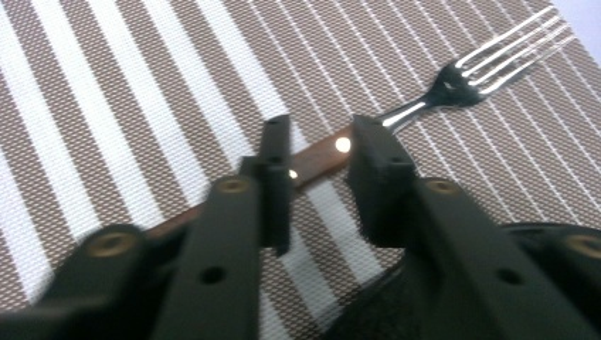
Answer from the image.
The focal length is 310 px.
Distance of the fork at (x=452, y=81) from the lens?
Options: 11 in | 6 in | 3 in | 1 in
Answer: 6 in
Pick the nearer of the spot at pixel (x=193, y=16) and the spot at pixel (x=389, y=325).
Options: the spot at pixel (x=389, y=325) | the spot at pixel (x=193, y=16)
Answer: the spot at pixel (x=389, y=325)
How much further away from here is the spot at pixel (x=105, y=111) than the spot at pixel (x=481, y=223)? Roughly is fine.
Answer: 2 in
